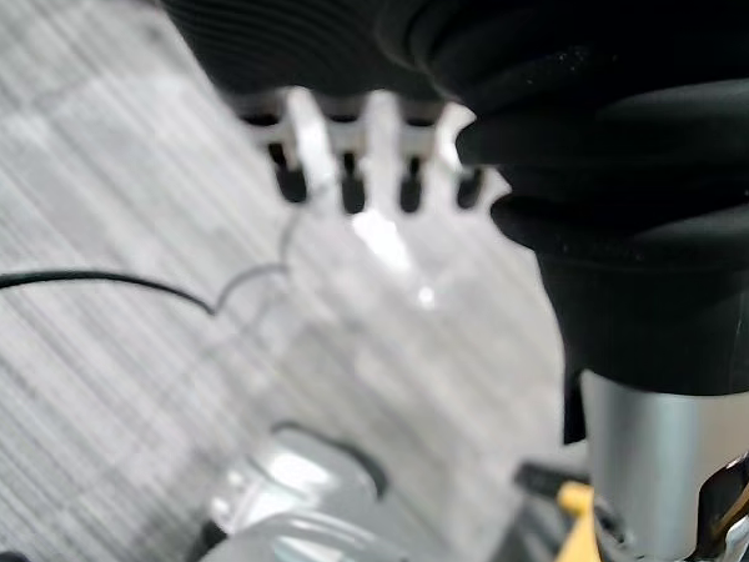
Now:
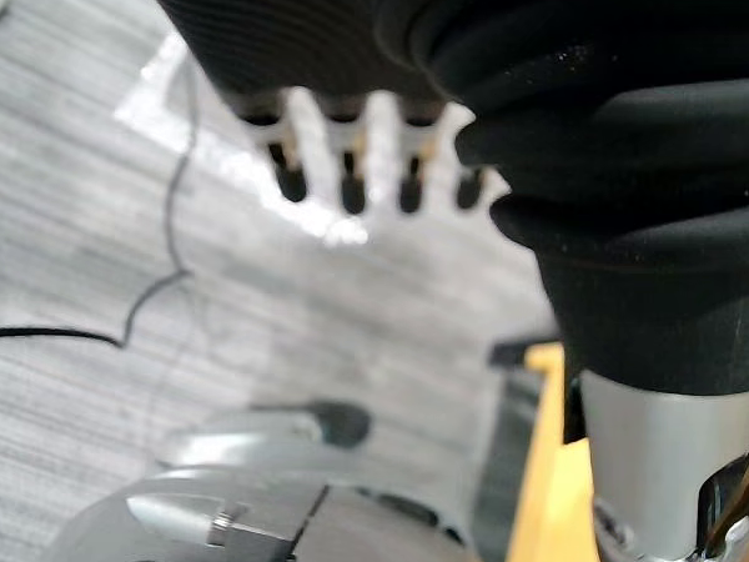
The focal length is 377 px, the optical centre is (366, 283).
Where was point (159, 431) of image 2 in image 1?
[207, 409]
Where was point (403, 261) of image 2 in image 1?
[467, 348]
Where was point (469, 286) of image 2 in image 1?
[518, 396]
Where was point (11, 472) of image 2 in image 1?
[75, 390]
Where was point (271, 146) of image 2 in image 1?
on the gripper
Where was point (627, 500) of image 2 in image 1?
on the gripper
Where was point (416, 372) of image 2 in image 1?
[443, 457]
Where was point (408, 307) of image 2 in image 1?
[457, 392]
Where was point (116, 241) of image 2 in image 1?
[245, 233]
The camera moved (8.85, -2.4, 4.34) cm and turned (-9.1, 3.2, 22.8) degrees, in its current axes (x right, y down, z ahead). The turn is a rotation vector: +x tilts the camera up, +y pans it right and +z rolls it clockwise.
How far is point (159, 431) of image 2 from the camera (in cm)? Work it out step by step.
In image 1: (207, 409)
Lens distortion: small
Without the rotation = (207, 409) rotated by (9.1, -3.2, -22.8) degrees = (240, 402)
Parallax in x = 240 - 159 = 81 px
Pixels from centre = 240 - 366 = -126 px
Depth = (focal length · move right - pixels from centre · move ahead) / parallax = (377 · 8.85 - (-126) · 4.34) / 81 = (3336.45 - (-546.84)) / 81 = 3883.29 / 81 = 47.9 cm
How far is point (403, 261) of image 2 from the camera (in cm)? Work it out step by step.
In image 1: (467, 348)
Lens distortion: small
Without the rotation = (467, 348) rotated by (9.1, -3.2, -22.8) degrees = (450, 250)
Parallax in x = 450 - 403 = 47 px
Pixels from centre = 450 - 366 = 84 px
Depth = (focal length · move right - pixels from centre · move ahead) / parallax = (377 · 8.85 - 84 · 4.34) / 47 = (3336.45 - 364.56) / 47 = 2971.89 / 47 = 63.2 cm
